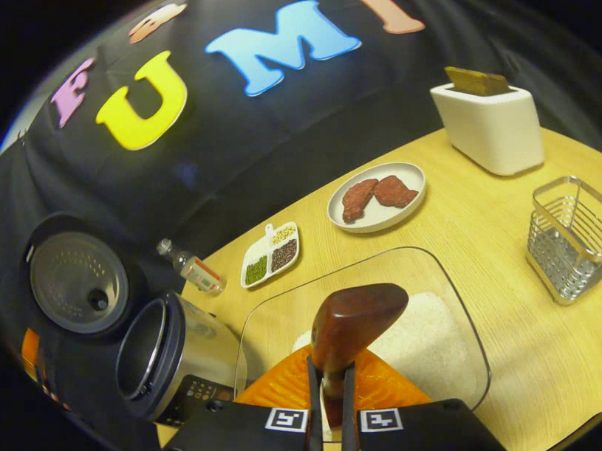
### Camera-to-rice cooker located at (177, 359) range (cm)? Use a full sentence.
The range from the camera to the rice cooker located at (177, 359) is 19.4 centimetres.

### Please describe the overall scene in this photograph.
A gripper holds a glossy reddish-brown object above a light wooden table. On the table are a toaster, a plate of meat, a divided dish of small grains or seasonings, a bottle, a metal wire basket and an open cooker. Behind the table hangs a dark cloth decorated with large colourful letters.

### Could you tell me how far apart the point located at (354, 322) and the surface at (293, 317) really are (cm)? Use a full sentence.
The vector from the point located at (354, 322) to the surface at (293, 317) has a length of 29.2 centimetres.

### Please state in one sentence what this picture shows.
The picture shows a gripper holding a reddish-brown object over a table set with food and kitchen items, in front of a dark cloth backdrop.

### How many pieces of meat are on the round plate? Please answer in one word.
Two

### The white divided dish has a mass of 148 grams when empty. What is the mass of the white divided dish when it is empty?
148 grams

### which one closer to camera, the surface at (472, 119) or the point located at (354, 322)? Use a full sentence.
Comparing the surface at (472, 119) and the point located at (354, 322), the smaller distance from the camera belongs to the point located at (354, 322).

